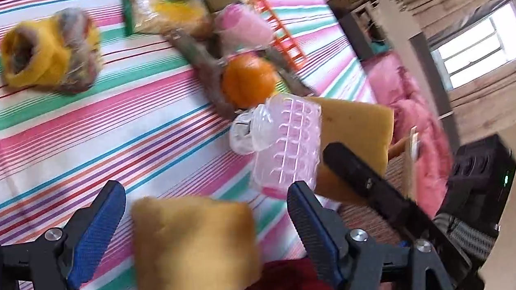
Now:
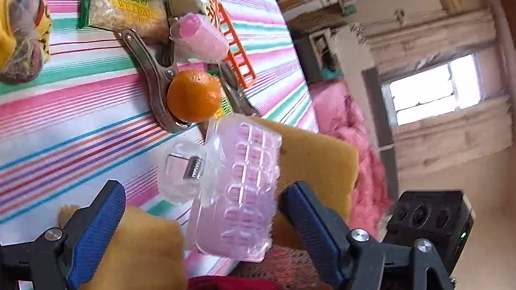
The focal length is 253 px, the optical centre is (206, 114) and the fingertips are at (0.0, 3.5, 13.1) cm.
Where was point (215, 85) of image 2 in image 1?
[266, 69]
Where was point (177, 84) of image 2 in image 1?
[230, 72]
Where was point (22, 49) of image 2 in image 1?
[77, 60]
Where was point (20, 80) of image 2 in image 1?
[78, 90]
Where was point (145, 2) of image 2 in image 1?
[185, 2]
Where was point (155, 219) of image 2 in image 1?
[223, 205]
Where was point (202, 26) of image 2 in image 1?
[244, 15]
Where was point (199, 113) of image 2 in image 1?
[255, 98]
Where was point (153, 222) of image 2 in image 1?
[220, 209]
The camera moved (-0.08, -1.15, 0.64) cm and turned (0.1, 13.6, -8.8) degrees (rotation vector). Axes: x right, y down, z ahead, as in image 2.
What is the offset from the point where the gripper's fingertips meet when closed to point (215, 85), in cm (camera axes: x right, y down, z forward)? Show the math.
In image 1: (266, 69)
Lens distortion: too large to triangulate
Estimated depth: about 22.6 cm
Right of the camera = (x - centre x) * depth / focal length = (215 - 206) * 22.6 / 253 = 0.8 cm
Down from the camera = (y - centre y) * depth / focal length = (85 - 114) * 22.6 / 253 = -2.6 cm
Offset = (right, down, depth) - fingertips = (0.8, -2.6, 22.6) - (0.0, 3.5, 13.1) = (0.8, -6.1, 9.5) cm
Between the fingers? no
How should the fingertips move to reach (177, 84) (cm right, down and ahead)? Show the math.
In image 1: (230, 72)
Lens distortion: small
Corrected for the turn = (230, 72) rotated by (-0.1, -13.6, 8.8) degrees = (176, 72)
Disparity in y = 72 - 84 = -12 px
Pixels from centre = 72 - 114 = -42 px
Depth = (focal length * move down - pixels from centre * move ahead) / disparity = (253 * (-1.15) - (-42) * 0.64) / (-12) = (-290.95 - (-26.88)) / (-12) = -264.07 / (-12) = 22.0 cm
Right of the camera = (x - centre x) * depth / focal length = (177 - 206) * 22.0 / 253 = -2.5 cm
Down from the camera = (y - centre y) * depth / focal length = (84 - 114) * 22.0 / 253 = -2.6 cm
Offset = (right, down, depth) - fingertips = (-2.5, -2.6, 22.0) - (0.0, 3.5, 13.1) = (-2.5, -6.1, 8.9) cm
Between the fingers? no
